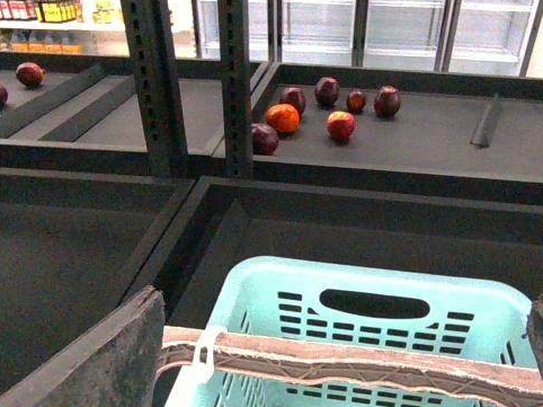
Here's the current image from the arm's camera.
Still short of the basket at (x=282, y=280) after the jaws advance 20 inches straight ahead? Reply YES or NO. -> NO.
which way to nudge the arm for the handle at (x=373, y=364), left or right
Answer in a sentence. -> Relative to the gripper, the handle at (x=373, y=364) is on the right.
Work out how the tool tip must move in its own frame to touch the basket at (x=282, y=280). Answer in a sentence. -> In the tool frame, the offset from the fingertips to the basket at (x=282, y=280) is 0.03 metres left, 0.22 metres down and 0.28 metres forward.
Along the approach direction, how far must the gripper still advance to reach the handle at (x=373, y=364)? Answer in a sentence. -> Counting only the direction the gripper points, the handle at (x=373, y=364) is ahead of the jaw tips by 0.06 metres.
